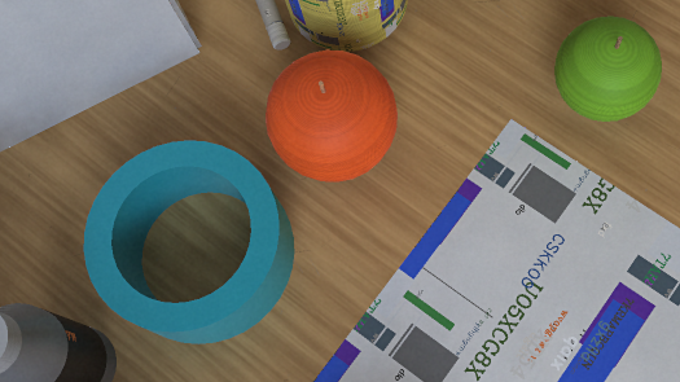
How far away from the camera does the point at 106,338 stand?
494 mm

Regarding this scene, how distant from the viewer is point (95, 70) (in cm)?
51.3

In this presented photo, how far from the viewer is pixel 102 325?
0.50m

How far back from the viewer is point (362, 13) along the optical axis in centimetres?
48.9

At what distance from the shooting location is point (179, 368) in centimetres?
48.8

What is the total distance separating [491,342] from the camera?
470 mm

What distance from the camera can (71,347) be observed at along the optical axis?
1.430ft

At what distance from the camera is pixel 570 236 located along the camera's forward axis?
483mm

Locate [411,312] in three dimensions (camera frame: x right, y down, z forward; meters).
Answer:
(0.041, 0.070, 0.481)

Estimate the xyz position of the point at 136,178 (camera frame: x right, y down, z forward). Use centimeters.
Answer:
(-11.1, -0.7, 47.4)

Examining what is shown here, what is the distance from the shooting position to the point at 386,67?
53.0 centimetres
